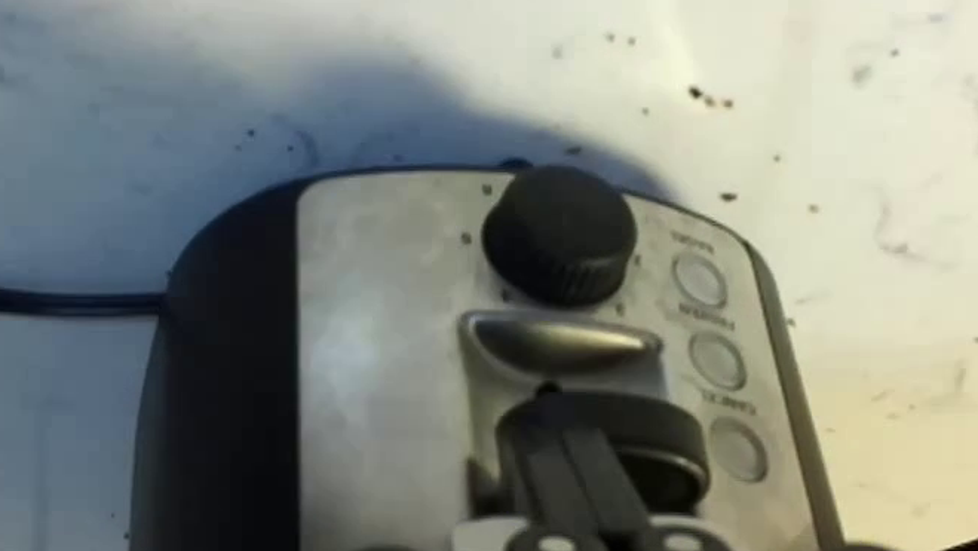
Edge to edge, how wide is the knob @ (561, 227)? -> 2.7 centimetres, roughly.
